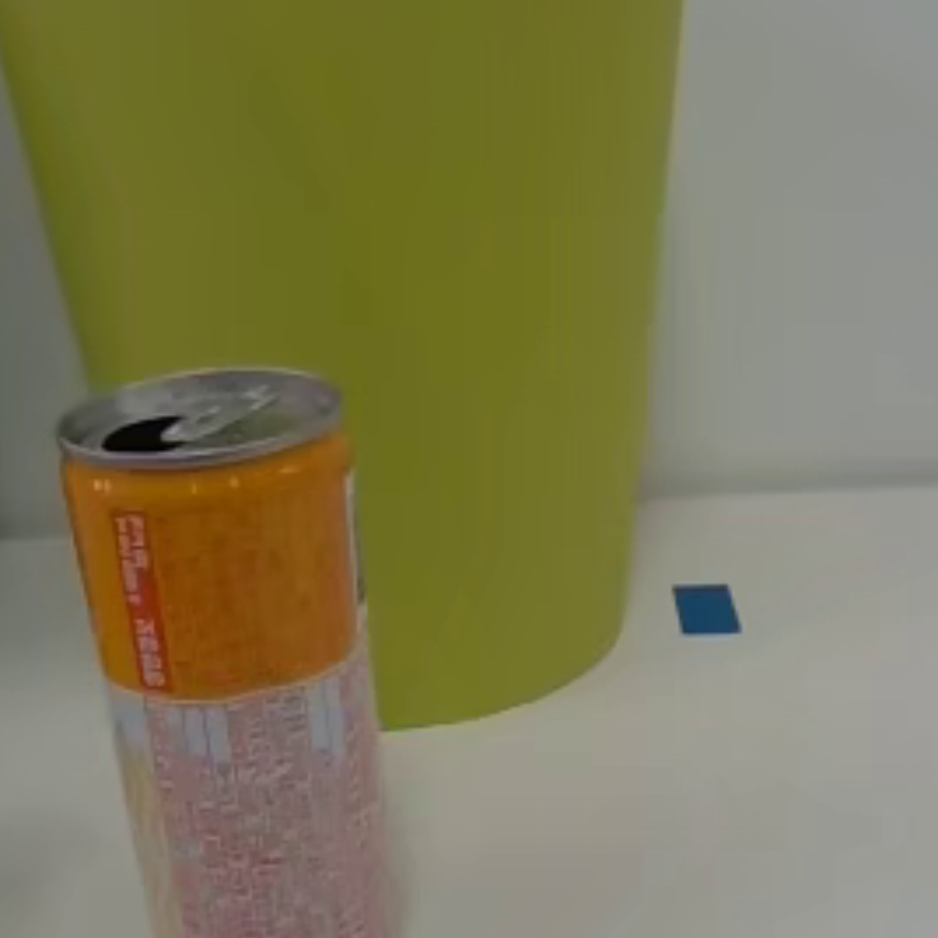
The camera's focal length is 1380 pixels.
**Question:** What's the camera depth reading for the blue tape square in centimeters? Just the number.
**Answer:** 45.8

